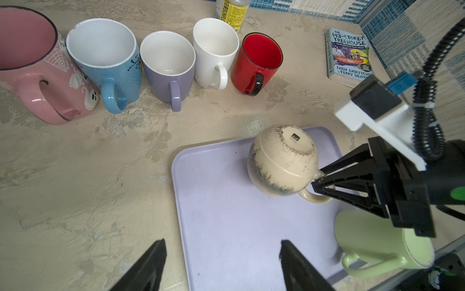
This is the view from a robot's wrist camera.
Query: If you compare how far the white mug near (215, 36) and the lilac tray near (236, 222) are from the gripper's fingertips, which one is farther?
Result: the white mug
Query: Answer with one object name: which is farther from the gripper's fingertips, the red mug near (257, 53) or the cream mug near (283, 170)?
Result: the red mug
